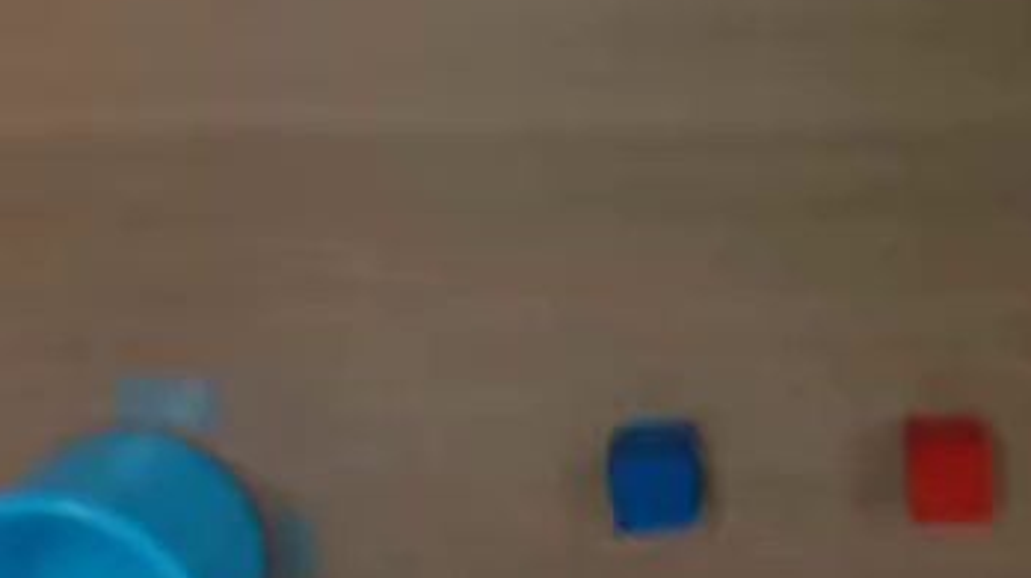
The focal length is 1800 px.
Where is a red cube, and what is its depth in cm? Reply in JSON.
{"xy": [949, 446], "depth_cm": 54.3}
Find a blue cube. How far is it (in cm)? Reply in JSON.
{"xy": [653, 452], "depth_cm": 55.0}
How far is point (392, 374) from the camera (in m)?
0.573
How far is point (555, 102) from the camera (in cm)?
55.0
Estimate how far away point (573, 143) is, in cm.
55.3
